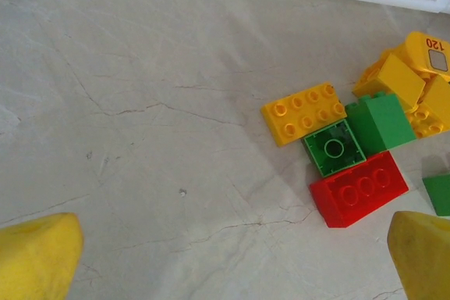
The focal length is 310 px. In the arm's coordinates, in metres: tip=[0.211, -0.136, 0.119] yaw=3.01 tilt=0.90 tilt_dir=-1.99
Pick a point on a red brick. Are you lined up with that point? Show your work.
Red brick: pixel (359, 190)
Going straight down, the gripper lands at: (176, 236)
Error right in the image: about 0.118 m
Error up in the image: about 0.028 m
Image right, in the arm's axes = (cos(yaw), sin(yaw)) = (cos(3.01), sin(3.01)) = (-0.991, 0.131)
Image up, in the arm's axes = (-sin(yaw), cos(yaw)) = (-0.131, -0.991)
Move = error right * image right + error up * image up = 0.118 * (-0.991, 0.131) + 0.028 * (-0.131, -0.991) = (-0.121, -0.012) m
Goal = tip + move = (0.211, -0.136) + (-0.121, -0.012) = (0.090, -0.148) m
Length of the move = sqrt((-0.121)^2 + (-0.012)^2) = 0.122 m
Lined up (within 0.02 m)? 0.122 >= 0.02, so no
